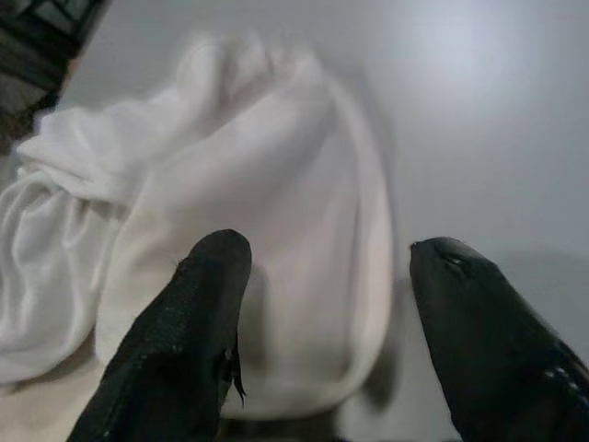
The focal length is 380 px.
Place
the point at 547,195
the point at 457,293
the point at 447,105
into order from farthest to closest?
the point at 447,105 → the point at 547,195 → the point at 457,293

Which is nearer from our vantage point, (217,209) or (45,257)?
(217,209)

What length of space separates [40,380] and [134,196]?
0.128 m

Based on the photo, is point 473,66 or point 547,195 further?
point 473,66

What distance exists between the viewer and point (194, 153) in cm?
13.4

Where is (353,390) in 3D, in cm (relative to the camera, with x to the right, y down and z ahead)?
(1.9, 5.5, 12.3)

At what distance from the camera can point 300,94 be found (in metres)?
0.157

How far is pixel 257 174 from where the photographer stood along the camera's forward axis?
0.132m

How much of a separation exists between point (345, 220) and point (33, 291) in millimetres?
141

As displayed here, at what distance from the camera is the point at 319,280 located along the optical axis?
5.17 inches

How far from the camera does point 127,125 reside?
0.162 metres

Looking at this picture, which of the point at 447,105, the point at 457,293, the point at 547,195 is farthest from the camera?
the point at 447,105

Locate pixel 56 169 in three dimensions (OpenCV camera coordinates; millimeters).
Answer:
(-105, -23, 163)

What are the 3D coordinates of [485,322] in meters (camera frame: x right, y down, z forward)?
(0.034, 0.018, 0.067)

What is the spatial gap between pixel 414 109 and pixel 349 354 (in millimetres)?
103

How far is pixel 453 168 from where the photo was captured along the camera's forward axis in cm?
13.7

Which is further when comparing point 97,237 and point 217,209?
point 97,237

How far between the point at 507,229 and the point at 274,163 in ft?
0.264

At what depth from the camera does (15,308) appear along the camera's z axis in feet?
0.545

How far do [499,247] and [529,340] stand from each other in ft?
0.203

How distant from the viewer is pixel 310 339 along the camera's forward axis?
124 millimetres

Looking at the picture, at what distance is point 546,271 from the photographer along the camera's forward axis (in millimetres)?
107

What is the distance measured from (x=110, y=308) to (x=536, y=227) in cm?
13.5
